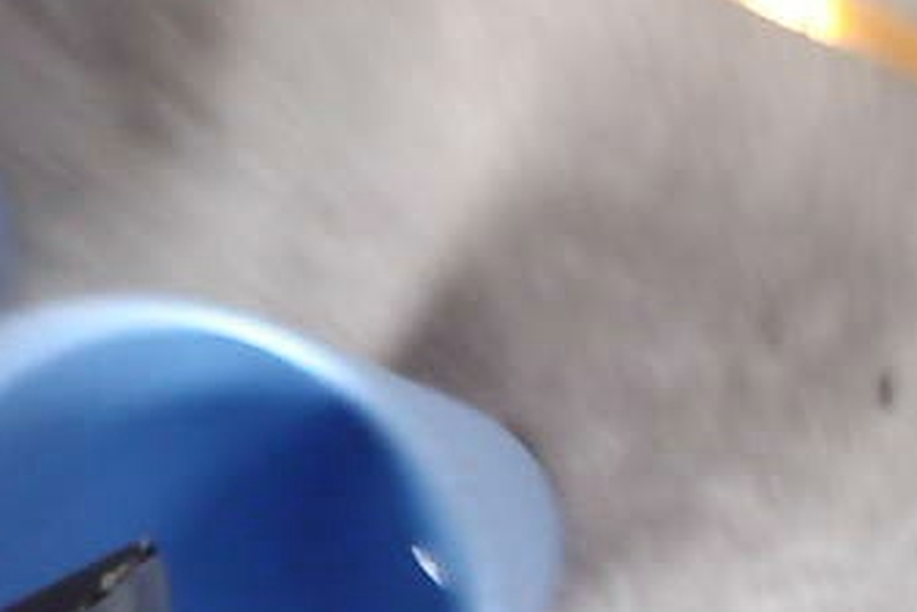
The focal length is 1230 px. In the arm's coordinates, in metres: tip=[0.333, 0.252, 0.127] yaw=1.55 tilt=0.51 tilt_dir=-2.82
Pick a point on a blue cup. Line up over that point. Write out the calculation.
Blue cup: pixel (356, 534)
Going straight down, the gripper lands at: (685, 532)
Gap right in the picture ≈ -0.066 m
Gap up in the picture ≈ -0.001 m
Picture right, in the arm's axes = (cos(yaw), sin(yaw)) = (cos(1.55), sin(1.55)) = (0.021, 1.000)
Picture up, in the arm's axes = (-sin(yaw), cos(yaw)) = (-1.000, 0.021)
Move = gap right * picture right + gap up * picture up = -0.066 * (0.021, 1.000) + (-0.001) * (-1.000, 0.021) = (0.000, -0.066) m
Target = tip + move = (0.333, 0.252) + (0.000, -0.066) = (0.333, 0.186) m
Length of the move = sqrt(0.000^2 + (-0.066)^2) = 0.066 m
Lined up to begin with (within 0.02 m)? 0.066 >= 0.02, so no
